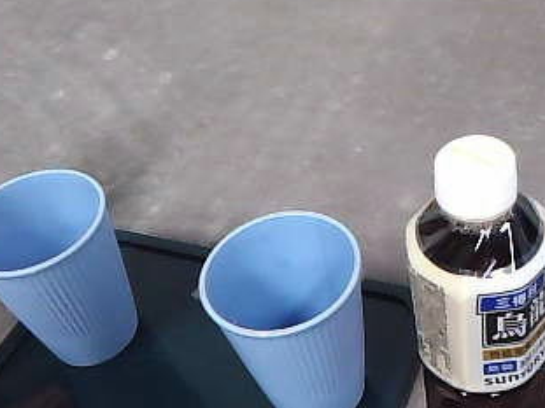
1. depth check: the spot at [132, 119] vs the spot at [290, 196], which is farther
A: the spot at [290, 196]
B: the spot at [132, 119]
B
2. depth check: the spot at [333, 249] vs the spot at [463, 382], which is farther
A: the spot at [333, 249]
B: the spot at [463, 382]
A
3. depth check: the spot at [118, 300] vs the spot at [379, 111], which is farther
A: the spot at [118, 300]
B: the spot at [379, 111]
B
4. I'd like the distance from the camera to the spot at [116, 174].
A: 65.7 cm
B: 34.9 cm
A
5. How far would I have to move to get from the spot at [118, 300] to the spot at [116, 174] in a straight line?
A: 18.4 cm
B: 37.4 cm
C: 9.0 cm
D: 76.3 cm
A
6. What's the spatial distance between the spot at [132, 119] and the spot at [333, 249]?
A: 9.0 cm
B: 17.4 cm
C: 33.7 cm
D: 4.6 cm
C
